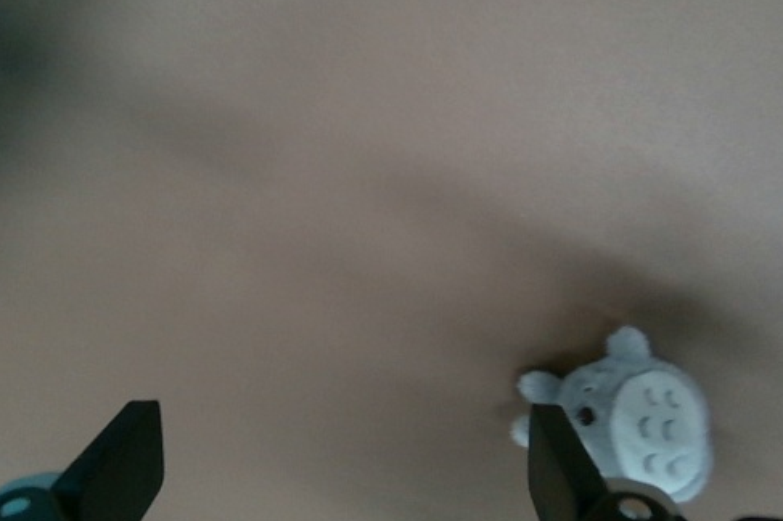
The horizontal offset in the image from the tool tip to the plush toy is 15.6 cm right.
